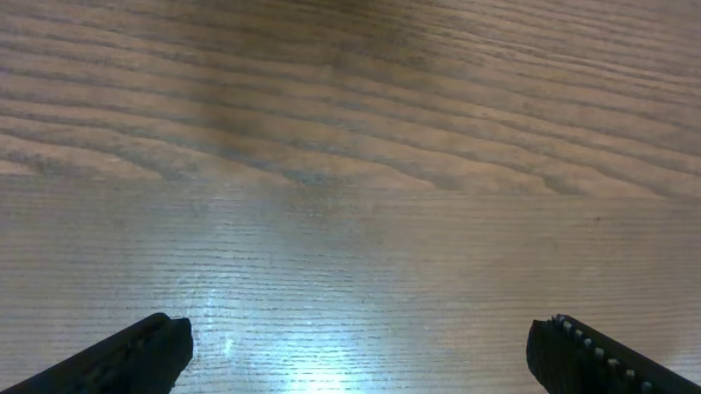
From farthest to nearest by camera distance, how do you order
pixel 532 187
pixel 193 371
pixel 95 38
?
pixel 532 187
pixel 193 371
pixel 95 38

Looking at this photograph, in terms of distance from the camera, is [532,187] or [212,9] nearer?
[212,9]

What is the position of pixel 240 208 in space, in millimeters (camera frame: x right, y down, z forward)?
(-63, 7, 221)

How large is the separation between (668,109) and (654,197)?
0.06m

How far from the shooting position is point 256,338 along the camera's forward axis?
23.0 centimetres

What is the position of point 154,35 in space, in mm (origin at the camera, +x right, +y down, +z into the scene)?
(-103, -85, 204)

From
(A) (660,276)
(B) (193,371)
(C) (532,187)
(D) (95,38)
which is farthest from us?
(A) (660,276)

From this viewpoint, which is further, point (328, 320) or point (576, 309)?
point (576, 309)

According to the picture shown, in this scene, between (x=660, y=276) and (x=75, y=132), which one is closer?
(x=75, y=132)

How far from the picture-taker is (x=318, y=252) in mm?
232

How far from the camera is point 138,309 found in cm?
21.6

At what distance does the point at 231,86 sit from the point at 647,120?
28.7 centimetres

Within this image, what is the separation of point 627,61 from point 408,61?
0.532 feet

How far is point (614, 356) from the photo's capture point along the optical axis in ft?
0.23

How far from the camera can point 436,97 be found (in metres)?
0.24

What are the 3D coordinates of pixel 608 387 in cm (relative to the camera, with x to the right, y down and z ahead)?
(4.8, 3.5, 6.8)

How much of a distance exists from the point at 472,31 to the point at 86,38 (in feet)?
0.71

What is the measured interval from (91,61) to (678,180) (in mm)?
394

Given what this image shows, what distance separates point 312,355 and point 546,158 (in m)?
0.20

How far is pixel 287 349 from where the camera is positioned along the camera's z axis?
234mm

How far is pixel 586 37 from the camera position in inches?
9.95

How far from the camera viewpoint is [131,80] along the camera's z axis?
0.669 feet

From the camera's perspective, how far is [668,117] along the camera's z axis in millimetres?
272
